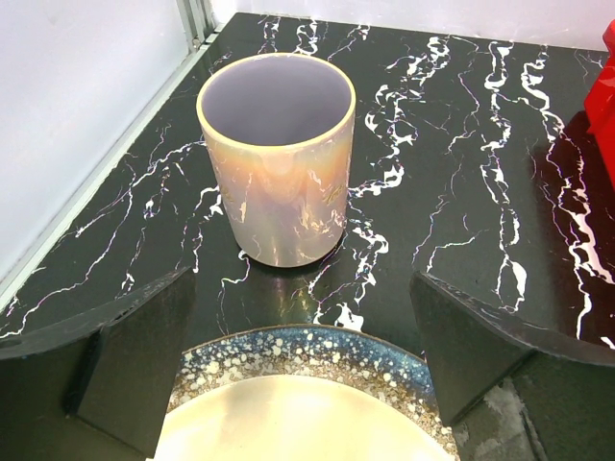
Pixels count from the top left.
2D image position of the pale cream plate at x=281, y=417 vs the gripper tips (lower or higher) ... lower
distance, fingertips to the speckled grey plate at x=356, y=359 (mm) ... 91
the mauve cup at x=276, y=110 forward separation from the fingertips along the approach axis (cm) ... 13.8
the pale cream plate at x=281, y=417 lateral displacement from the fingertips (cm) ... left by 1.3
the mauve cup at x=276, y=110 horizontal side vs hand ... left
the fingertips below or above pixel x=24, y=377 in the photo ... above
